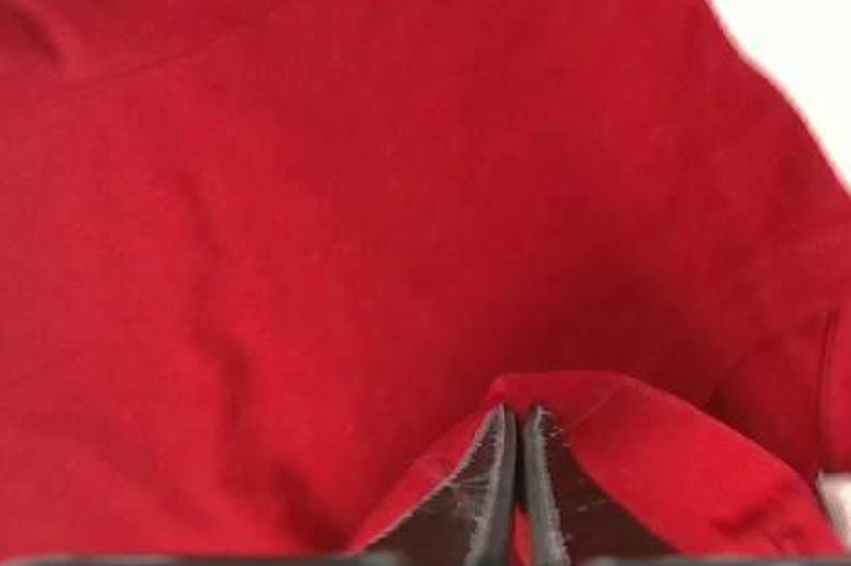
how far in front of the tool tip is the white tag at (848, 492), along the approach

1.2 inches

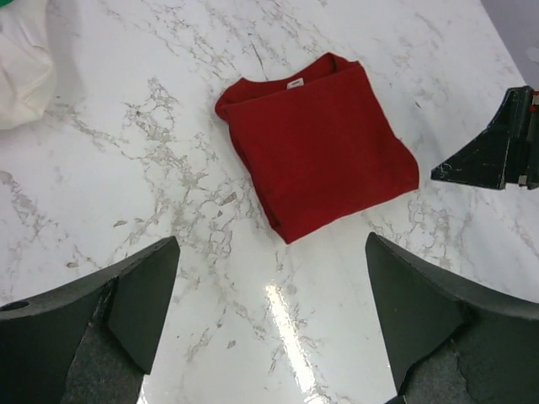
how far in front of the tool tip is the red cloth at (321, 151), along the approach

9.0 inches

